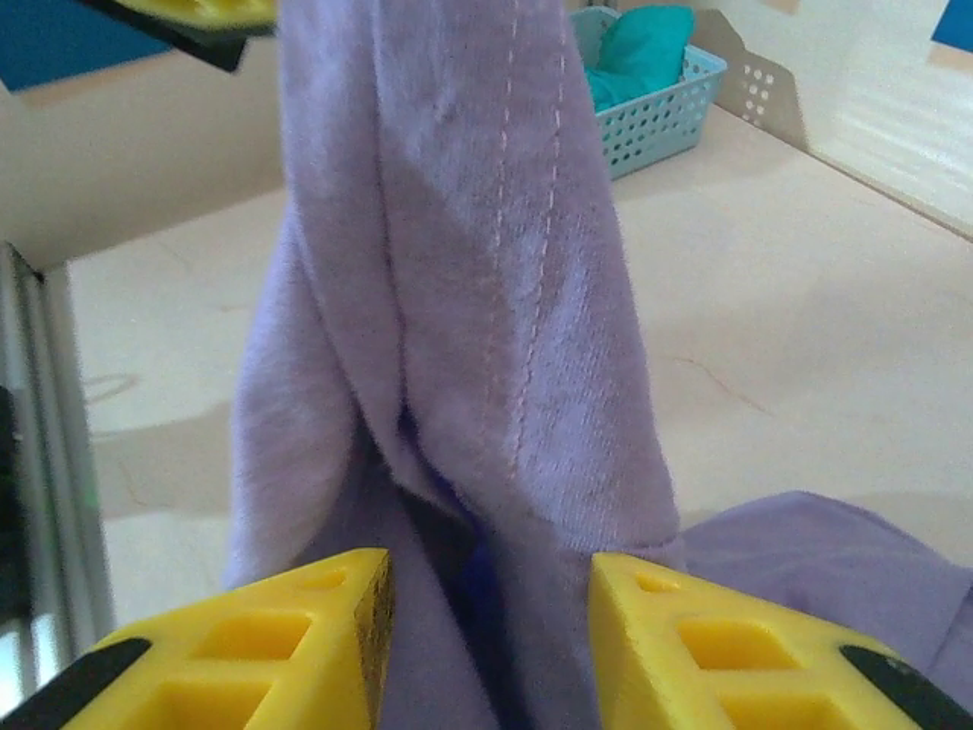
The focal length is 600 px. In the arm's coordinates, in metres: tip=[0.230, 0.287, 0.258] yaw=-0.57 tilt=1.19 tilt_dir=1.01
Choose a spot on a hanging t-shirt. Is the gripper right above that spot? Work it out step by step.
Hanging t-shirt: at (487, 274)
Spot straight below the gripper: (494, 617)
Offset right in the image ≈ 0.000 m
Offset up in the image ≈ 0.028 m
Image right, in the arm's axes = (cos(yaw), sin(yaw)) = (cos(-0.57), sin(-0.57)) = (0.842, -0.540)
Image up, in the arm's axes = (-sin(yaw), cos(yaw)) = (0.540, 0.842)
Move = offset right × image right + offset up × image up = 0.000 × (0.842, -0.540) + 0.028 × (0.540, 0.842) = (0.015, 0.024) m
Target = tip + move = (0.230, 0.287) + (0.015, 0.024) = (0.245, 0.311) m
Length of the move = √(0.015² + 0.024²) = 0.028 m
Lined up (within 0.02 m)? 0.028 ≥ 0.02, so no
